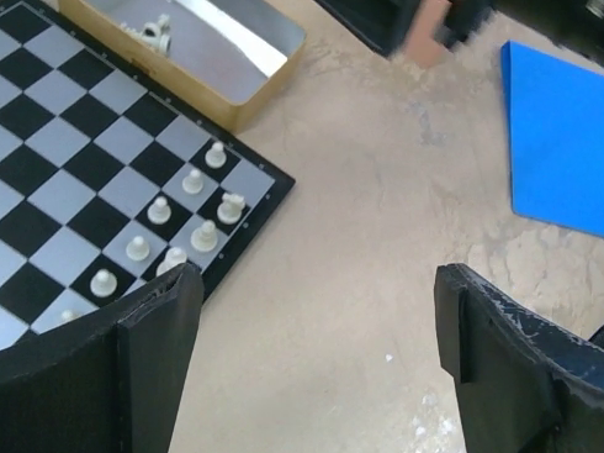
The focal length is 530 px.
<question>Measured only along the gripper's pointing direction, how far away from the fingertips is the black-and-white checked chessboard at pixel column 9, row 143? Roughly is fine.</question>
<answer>0.19 m from the fingertips.</answer>
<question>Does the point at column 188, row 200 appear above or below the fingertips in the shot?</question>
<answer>In the shot, the point at column 188, row 200 is above the fingertips.</answer>
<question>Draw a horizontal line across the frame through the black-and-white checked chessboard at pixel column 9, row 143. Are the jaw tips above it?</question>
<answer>No.</answer>
